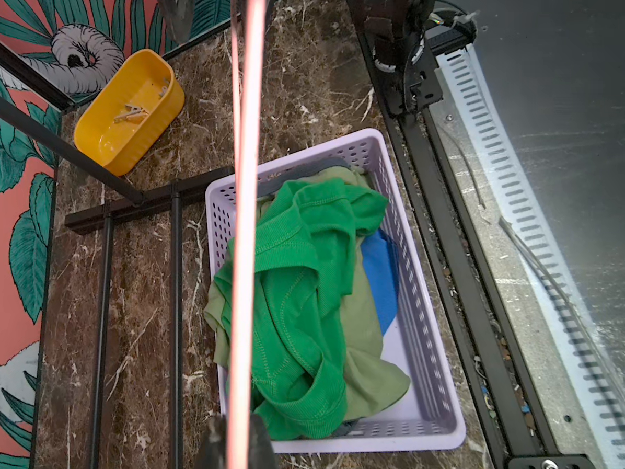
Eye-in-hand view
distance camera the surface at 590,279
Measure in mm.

Approx. 462 mm.

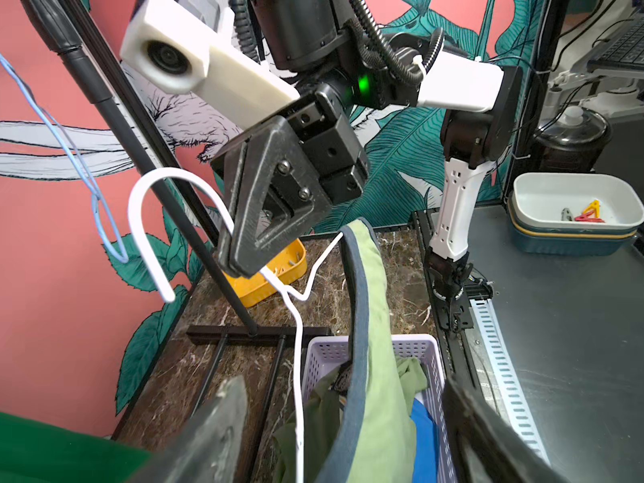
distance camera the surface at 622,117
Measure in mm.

Approx. 949 mm.

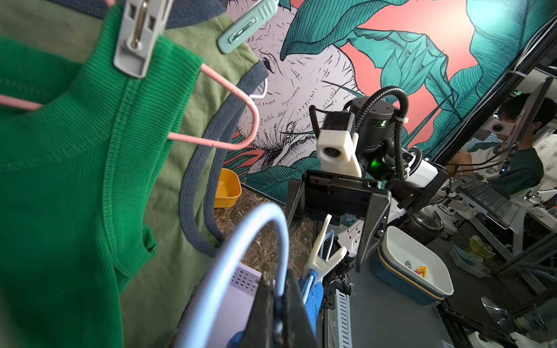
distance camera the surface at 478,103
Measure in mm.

Approx. 625 mm.

